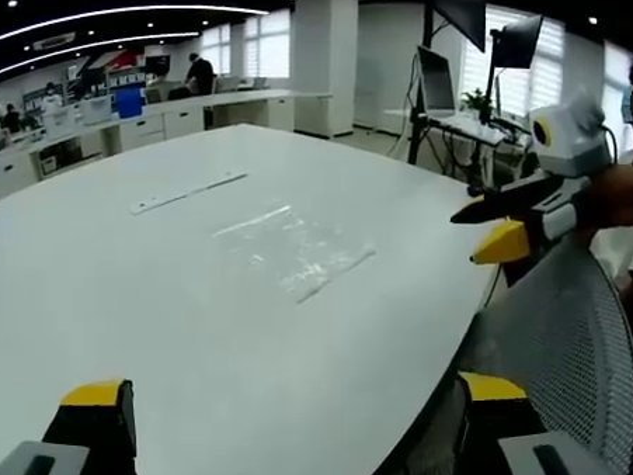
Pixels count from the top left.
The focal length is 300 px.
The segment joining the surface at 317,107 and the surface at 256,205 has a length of 4.276 m.
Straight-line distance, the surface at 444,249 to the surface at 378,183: 0.293 m.
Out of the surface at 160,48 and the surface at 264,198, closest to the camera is the surface at 264,198.
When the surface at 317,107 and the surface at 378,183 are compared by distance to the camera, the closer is the surface at 378,183.
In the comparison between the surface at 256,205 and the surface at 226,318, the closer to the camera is the surface at 226,318.
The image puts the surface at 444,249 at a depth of 0.476 m.
